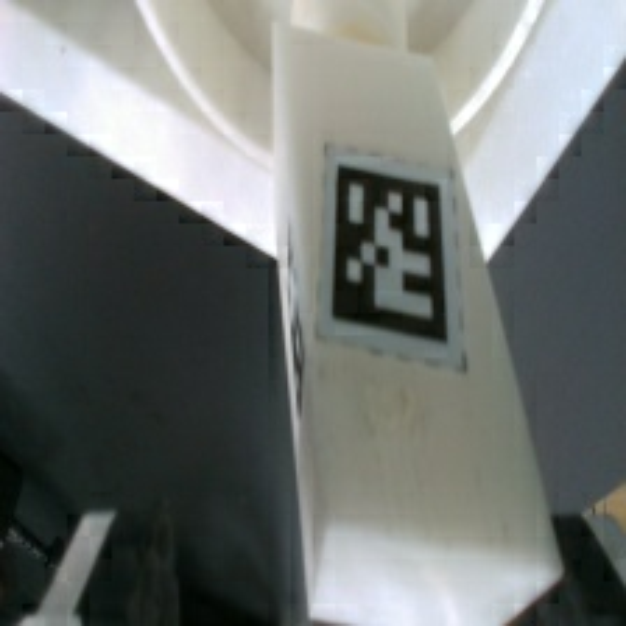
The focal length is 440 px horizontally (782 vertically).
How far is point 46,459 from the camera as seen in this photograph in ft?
1.033

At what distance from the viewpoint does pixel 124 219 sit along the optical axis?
192 millimetres

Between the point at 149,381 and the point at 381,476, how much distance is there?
212 mm

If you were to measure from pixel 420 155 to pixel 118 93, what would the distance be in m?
0.084

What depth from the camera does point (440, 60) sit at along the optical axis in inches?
4.90

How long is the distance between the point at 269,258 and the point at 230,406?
0.083 m

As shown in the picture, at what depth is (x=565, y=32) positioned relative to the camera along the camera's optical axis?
4.05 inches

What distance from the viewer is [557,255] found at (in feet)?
0.586

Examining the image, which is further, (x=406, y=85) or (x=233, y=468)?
(x=233, y=468)

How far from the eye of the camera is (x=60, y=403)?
27.4 centimetres

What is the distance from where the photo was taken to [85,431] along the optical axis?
0.289 meters

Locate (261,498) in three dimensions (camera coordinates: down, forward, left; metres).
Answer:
(0.076, 0.313, 0.040)

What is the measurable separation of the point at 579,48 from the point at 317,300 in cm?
7.5

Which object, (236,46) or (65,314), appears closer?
(236,46)

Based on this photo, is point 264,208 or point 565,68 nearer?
point 565,68

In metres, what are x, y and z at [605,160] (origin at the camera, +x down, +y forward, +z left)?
(-0.029, 0.156, -0.101)

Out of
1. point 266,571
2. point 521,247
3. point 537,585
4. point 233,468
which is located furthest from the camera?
point 266,571

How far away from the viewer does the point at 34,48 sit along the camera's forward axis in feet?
0.389

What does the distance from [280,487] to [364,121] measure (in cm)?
23.1

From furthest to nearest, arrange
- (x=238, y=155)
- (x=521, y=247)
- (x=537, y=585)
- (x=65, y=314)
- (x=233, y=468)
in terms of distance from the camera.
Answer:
(x=233, y=468) > (x=65, y=314) > (x=521, y=247) > (x=238, y=155) > (x=537, y=585)

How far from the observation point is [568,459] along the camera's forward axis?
0.821 ft

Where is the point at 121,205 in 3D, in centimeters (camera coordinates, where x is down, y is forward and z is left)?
(-2.4, 18.8, 8.3)

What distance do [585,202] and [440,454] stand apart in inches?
5.06
